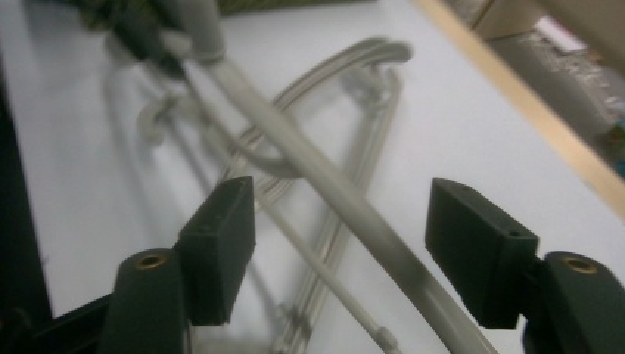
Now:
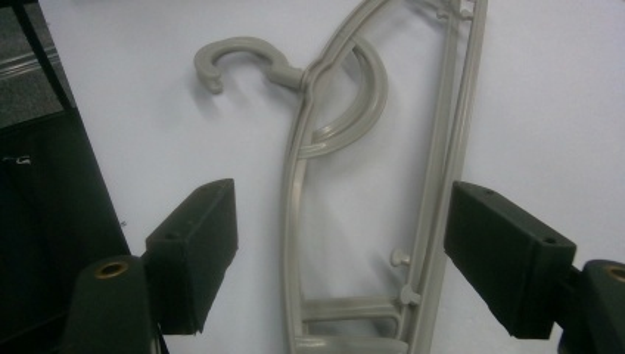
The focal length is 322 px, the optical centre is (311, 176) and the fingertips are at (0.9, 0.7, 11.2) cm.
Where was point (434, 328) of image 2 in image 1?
out of view
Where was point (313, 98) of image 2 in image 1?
[239, 161]
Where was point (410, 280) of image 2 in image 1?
[285, 333]
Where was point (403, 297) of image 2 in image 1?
[276, 345]
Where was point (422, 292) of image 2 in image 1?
[290, 345]
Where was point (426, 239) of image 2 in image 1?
[305, 299]
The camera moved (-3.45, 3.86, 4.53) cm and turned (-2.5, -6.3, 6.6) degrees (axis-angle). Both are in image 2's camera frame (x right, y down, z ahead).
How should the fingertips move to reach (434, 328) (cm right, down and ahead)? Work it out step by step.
Match in image 1: out of view, so can't triangulate
Depth by eye ≈ 15.7 cm
Right of the camera = (x − centre x) × depth ÷ focal length = (434 − 311) × 15.7 ÷ 322 = 6.0 cm
Down from the camera = (y − centre y) × depth ÷ focal length = (328 − 176) × 15.7 ÷ 322 = 7.4 cm
Offset = (right, down, depth) − fingertips = (6.0, 7.4, 15.7) − (0.9, 0.7, 11.2) = (5.1, 6.7, 4.5) cm
Between the fingers? no
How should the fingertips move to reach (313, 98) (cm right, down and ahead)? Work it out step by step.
Match in image 1: (239, 161)
Lens distortion: small
Corrected for the turn = (239, 161) rotated by (2.5, 6.3, -6.6) degrees = (273, 154)
Shift in y = 154 − 98 = 56 px
Pixels from centre = 154 − 176 = -22 px
Depth = (focal length × move down − pixels from centre × move ahead) ÷ shift = (322 × 3.86 − (-22) × 4.53) ÷ 56 = (1242.92 − (-99.66)) ÷ 56 = 1342.58 ÷ 56 = 24.0 cm
Right of the camera = (x − centre x) × depth ÷ focal length = (313 − 311) × 24.0 ÷ 322 = 0.1 cm
Down from the camera = (y − centre y) × depth ÷ focal length = (98 − 176) × 24.0 ÷ 322 = -5.8 cm
Offset = (right, down, depth) − fingertips = (0.1, -5.8, 24.0) − (0.9, 0.7, 11.2) = (-0.8, -6.5, 12.8) cm
Between the fingers? no
